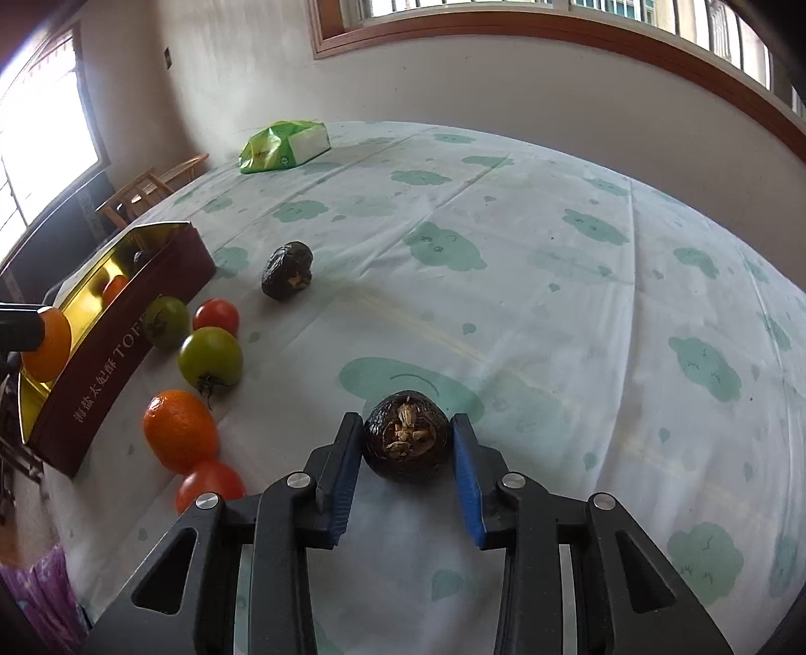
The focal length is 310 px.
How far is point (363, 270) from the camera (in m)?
0.204
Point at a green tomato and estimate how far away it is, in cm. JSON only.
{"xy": [166, 319], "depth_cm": 16.0}
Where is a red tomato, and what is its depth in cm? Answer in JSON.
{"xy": [211, 474], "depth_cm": 9.7}
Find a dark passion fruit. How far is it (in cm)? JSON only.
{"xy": [407, 433], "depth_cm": 10.6}
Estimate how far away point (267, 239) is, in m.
0.252
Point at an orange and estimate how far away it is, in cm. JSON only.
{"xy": [180, 431], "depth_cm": 10.2}
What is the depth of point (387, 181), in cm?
30.5
